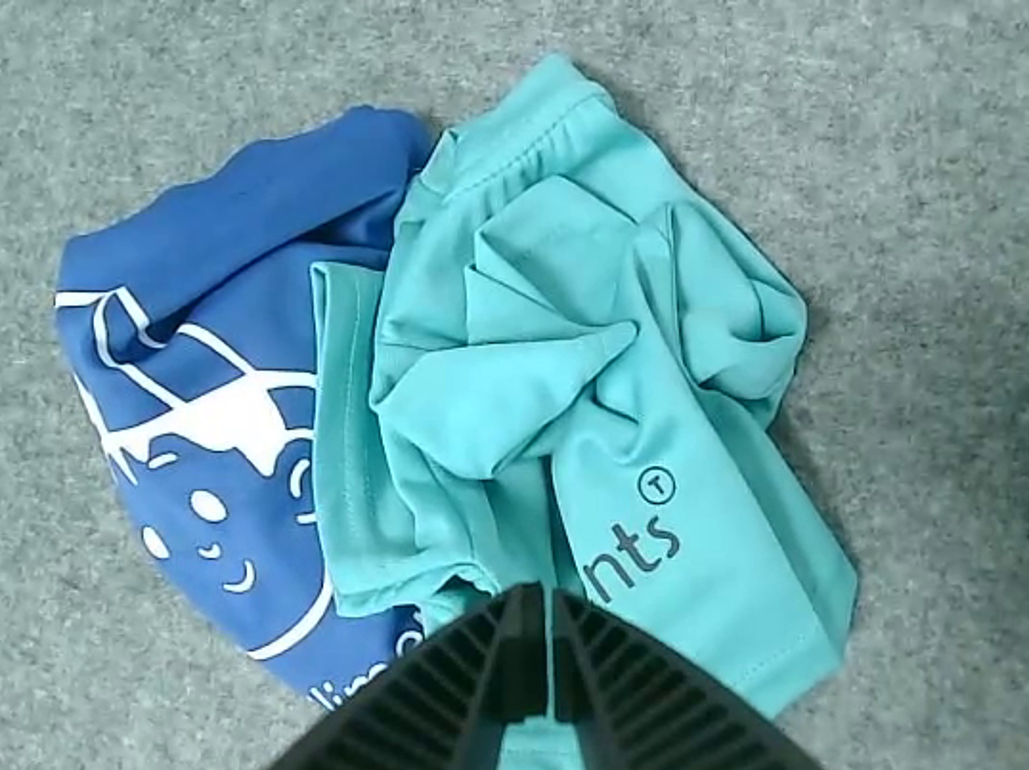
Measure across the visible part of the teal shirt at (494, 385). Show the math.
Real span ≈ 14.3 cm
Opposite edges: (320, 385), (785, 385)
Span in pixels = 785 - 320 = 465 px
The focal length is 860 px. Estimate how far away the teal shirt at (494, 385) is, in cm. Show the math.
Depth = focal length * real span / span in pixels = 860 * 14.3 / 465 = 26.4 cm
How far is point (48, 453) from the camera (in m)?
0.321
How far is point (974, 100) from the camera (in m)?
0.283
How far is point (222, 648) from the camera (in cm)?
30.7
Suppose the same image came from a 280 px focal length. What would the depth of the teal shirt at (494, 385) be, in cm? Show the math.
Depth = focal length * real span / span in pixels = 280 * 14.3 / 465 = 8.6 cm
